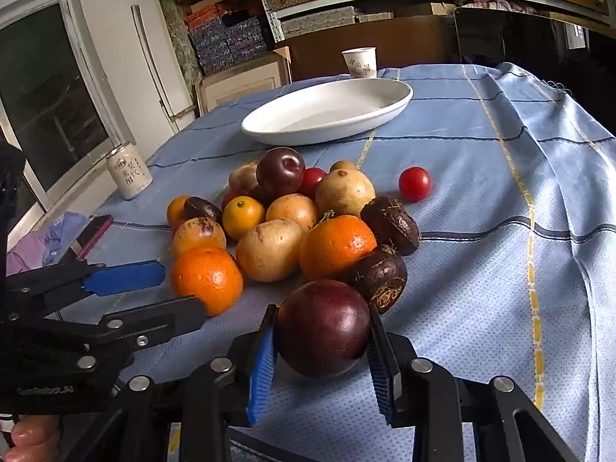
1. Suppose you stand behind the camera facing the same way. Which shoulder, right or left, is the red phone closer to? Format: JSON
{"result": "left"}
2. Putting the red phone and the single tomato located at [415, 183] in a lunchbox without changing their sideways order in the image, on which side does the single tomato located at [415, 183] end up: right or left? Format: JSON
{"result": "right"}
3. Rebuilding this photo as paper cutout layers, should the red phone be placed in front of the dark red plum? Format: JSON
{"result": "no"}
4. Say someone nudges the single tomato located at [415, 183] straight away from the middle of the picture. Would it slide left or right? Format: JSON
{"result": "right"}
